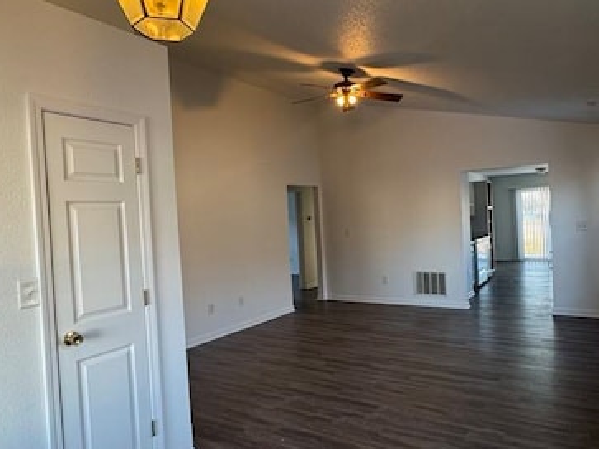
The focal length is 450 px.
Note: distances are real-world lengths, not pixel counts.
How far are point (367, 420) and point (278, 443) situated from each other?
0.67 m

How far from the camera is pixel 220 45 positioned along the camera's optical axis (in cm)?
466

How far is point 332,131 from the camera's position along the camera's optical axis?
7.69 metres

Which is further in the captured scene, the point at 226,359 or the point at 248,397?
the point at 226,359

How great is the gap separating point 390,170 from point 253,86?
2.48 meters

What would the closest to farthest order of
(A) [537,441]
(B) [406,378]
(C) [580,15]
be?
(C) [580,15]
(A) [537,441]
(B) [406,378]

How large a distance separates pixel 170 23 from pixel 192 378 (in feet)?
12.1

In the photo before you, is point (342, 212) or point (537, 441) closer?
point (537, 441)

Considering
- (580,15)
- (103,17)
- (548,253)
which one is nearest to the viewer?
(580,15)

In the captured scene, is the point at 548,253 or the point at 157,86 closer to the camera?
the point at 157,86

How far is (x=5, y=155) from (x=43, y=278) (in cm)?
59

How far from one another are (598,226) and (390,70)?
3.69 metres

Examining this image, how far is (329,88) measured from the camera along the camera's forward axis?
566 centimetres

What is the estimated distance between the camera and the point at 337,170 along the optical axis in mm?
7732

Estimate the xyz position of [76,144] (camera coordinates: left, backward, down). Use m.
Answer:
(1.11, -2.45, -0.41)

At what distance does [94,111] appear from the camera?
2.53 meters

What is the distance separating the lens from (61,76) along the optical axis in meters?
2.40

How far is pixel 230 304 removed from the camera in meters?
6.11

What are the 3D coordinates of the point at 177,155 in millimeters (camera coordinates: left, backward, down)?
(1380, -5477, -805)

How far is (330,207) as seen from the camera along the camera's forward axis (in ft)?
25.9

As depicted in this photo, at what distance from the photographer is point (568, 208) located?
572 centimetres

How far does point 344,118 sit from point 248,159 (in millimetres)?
1995

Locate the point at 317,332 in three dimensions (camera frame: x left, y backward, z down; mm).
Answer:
(-274, -5846, 1391)
